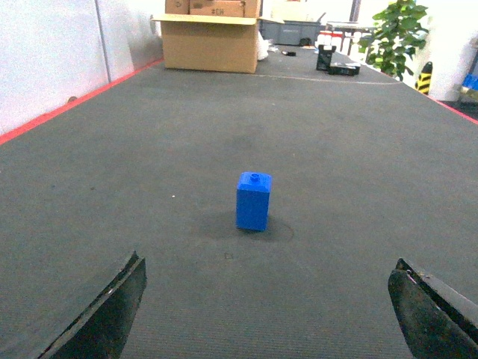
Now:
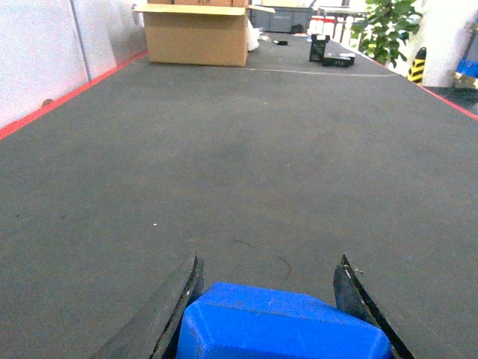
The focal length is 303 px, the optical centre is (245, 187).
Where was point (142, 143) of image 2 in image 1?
[160, 134]
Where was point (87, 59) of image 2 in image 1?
[108, 62]
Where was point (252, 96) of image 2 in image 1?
[261, 98]
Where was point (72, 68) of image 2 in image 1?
[95, 70]
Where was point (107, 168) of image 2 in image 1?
[129, 152]
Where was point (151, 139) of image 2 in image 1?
[168, 130]
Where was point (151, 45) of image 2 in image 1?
[167, 52]
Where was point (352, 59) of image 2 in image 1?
[357, 68]
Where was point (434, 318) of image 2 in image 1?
hidden
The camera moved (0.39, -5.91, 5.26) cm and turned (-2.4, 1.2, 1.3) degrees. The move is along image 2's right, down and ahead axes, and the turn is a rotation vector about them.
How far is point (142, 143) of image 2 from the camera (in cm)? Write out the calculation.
Same point in image 1: (160, 134)
Lens distortion: small
Without the rotation = (160, 134) rotated by (2.4, -1.2, -1.3) degrees = (151, 122)
Shift in y = 122 - 143 = -21 px
Pixels from centre = 122 - 187 = -65 px
Depth = (focal length * move down - pixels from centre * move ahead) / shift = (303 * (-5.91) - (-65) * 5.26) / (-21) = (-1790.73 - (-341.9)) / (-21) = -1448.83 / (-21) = 69.0 cm
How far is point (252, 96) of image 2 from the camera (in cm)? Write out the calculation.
Same point in image 1: (261, 98)
Lens distortion: small
Without the rotation = (261, 98) rotated by (2.4, -1.2, -1.3) degrees = (253, 84)
Shift in y = 84 - 96 = -12 px
Pixels from centre = 84 - 187 = -103 px
Depth = (focal length * move down - pixels from centre * move ahead) / shift = (303 * (-5.91) - (-103) * 5.26) / (-12) = (-1790.73 - (-541.78)) / (-12) = -1248.95 / (-12) = 104.1 cm
